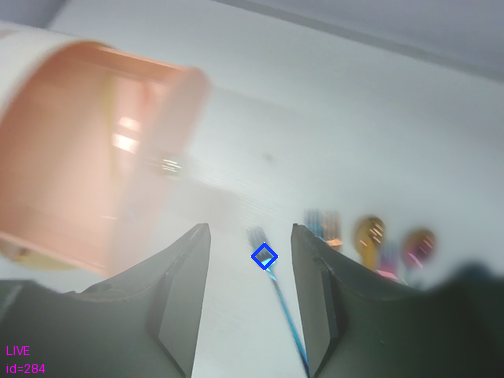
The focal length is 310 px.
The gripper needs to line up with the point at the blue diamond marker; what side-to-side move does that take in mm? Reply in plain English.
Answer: Close to 19 millimeters right.
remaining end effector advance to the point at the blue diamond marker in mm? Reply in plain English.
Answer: The point at the blue diamond marker is 120 millimeters ahead.
